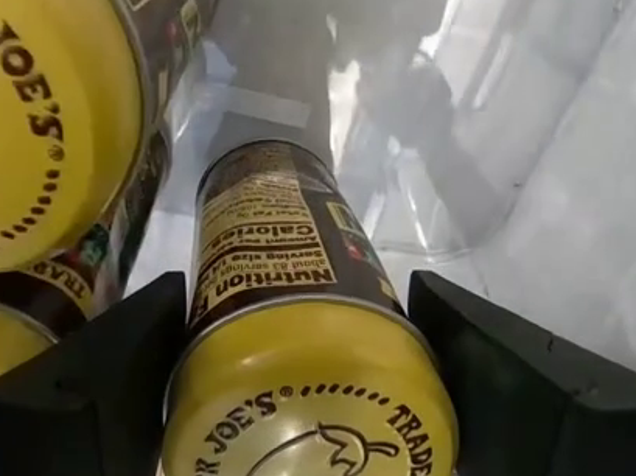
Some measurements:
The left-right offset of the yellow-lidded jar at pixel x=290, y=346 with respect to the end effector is 5 millimeters left.
